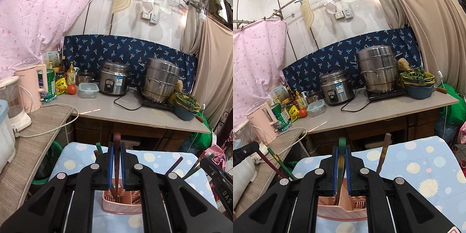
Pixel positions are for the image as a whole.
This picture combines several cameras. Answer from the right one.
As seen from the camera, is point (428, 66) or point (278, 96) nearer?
point (428, 66)

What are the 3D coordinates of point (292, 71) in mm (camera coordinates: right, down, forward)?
(-625, -510, 1079)

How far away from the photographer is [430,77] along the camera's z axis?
55.1cm

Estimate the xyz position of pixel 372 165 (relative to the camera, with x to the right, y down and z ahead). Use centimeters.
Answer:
(8.6, 17.5, 37.4)

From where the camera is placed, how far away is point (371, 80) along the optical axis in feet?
2.458

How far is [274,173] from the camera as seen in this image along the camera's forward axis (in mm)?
372

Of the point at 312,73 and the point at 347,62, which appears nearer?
the point at 347,62

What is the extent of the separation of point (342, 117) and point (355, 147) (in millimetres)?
357

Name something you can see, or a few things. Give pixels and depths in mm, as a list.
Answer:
- brown chopstick [383,154]: 167 mm
- pink basket [341,212]: 174 mm
- green chopstick [342,144]: 122 mm
- blue polka-dot cloth [423,163]: 303 mm

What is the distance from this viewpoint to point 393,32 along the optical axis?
0.815 m

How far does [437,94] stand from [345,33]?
40.44 inches

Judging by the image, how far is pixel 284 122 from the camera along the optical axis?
779mm

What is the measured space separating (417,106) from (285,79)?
1316 millimetres

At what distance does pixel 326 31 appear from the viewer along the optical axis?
0.951 m

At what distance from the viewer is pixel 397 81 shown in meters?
0.752

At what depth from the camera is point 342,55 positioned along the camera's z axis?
97.9 cm

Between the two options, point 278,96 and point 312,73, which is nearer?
point 278,96

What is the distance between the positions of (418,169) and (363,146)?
2.726ft
